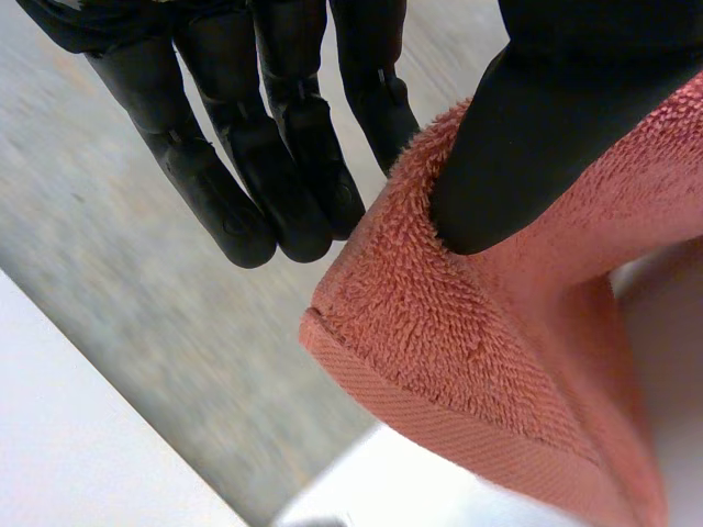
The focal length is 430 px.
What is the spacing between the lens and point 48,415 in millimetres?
434

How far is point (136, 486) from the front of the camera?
0.457 meters

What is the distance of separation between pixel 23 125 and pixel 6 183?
72 mm

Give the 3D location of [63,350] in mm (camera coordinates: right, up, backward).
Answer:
(-337, -98, -498)

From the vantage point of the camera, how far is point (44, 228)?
0.516 metres

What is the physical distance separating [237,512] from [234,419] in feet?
0.403

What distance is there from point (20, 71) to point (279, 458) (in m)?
0.568

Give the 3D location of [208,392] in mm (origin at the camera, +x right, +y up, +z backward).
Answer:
(-186, -161, -553)

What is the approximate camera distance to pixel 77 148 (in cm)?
51.4

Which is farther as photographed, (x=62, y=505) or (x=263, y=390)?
(x=263, y=390)

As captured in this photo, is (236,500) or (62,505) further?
(236,500)

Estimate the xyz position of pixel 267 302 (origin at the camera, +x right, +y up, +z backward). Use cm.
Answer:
(-10.9, -4.5, -55.4)

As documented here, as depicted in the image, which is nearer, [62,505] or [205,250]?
[62,505]

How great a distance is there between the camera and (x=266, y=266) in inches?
21.70

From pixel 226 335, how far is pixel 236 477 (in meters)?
0.188

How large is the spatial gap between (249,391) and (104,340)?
19.0 centimetres

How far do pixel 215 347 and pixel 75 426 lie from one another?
0.168 meters

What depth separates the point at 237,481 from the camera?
22.10 inches

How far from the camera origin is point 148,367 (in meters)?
0.541

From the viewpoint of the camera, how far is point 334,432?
570 millimetres

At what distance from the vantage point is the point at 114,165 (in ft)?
1.708
